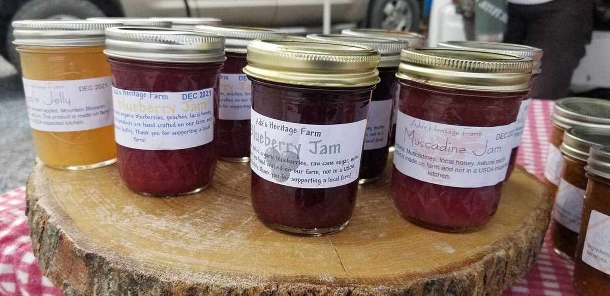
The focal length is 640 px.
The width of the orange jam in jar seen at (67, 92) is 2.3 inches.
Physically, out of the gold metal lid seen at (313, 63) and the orange jam in jar seen at (67, 92), the larger is the orange jam in jar.
From the viewpoint of this photo, the gold metal lid seen at (313, 63) is 13.1 inches away.
The maximum extent of the silver metal lid seen at (164, 45) is roughly 2.7 inches.
Measured from the camera, the closer of the white paper label seen at (452, 152) and the orange jam in jar seen at (67, 92) is the white paper label.
Measured point to point, the orange jam in jar seen at (67, 92) and the gold metal lid seen at (313, 63) are 7.6 inches apart.
